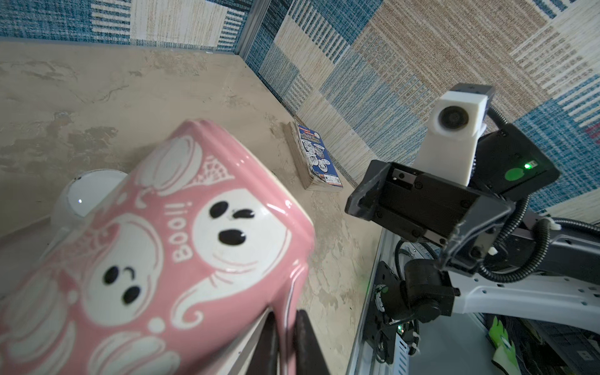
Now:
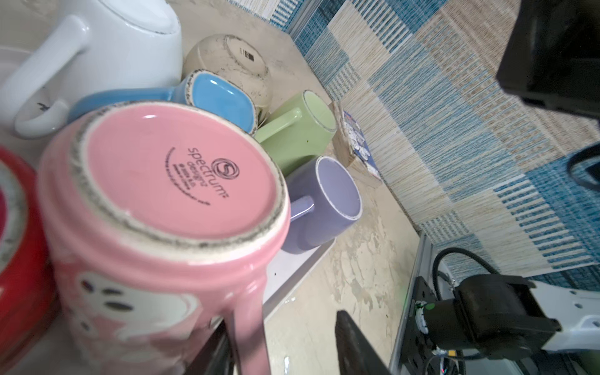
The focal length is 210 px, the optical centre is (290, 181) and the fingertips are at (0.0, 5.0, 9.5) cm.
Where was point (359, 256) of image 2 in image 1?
[325, 266]
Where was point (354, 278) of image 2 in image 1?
[321, 288]
